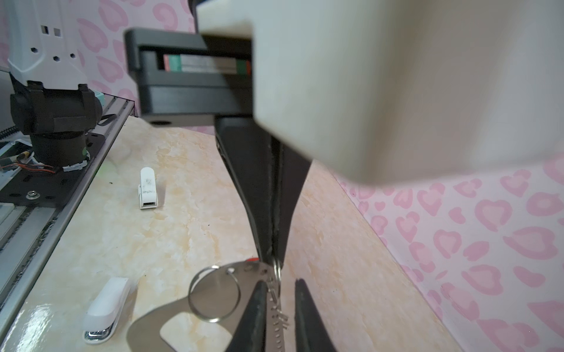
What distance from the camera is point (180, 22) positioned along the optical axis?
53.7cm

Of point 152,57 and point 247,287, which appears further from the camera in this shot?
point 247,287

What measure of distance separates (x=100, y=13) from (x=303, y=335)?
0.750m

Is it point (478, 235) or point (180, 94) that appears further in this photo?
point (478, 235)

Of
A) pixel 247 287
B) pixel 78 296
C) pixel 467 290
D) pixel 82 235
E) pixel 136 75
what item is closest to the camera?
pixel 136 75

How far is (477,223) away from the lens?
0.451 meters

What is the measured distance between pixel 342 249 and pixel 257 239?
1.511 ft

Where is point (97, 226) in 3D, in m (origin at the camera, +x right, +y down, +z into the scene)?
(-0.285, 0.072, 0.308)

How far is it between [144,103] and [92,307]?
0.260 m

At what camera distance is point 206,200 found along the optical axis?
438 mm

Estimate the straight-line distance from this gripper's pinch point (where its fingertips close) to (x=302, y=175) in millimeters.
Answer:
52

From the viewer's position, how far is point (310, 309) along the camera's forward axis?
7.3 centimetres

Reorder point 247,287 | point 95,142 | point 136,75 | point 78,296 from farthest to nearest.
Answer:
point 95,142
point 78,296
point 247,287
point 136,75

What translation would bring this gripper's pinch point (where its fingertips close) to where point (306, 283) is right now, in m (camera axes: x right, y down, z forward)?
(0.052, 0.145, 0.291)

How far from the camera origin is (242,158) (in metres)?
0.082

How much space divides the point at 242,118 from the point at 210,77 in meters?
0.018

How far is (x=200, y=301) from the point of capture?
0.308ft

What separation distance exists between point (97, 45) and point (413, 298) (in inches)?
39.29

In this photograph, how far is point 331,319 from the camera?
351 mm

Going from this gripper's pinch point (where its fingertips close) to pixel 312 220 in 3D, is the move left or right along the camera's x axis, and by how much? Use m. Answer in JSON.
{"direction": "right", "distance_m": 0.087}

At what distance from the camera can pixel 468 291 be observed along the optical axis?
0.447m

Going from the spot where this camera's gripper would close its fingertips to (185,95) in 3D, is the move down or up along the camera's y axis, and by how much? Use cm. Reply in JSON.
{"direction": "up", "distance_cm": 7.7}

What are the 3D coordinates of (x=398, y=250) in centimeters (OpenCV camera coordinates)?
(35.2, 20.6, 58.8)

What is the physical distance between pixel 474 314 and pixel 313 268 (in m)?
0.372

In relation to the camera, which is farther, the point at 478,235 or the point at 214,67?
the point at 478,235

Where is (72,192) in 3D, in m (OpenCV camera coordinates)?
(-0.344, 0.024, 0.326)

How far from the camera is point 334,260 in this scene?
46.2 centimetres
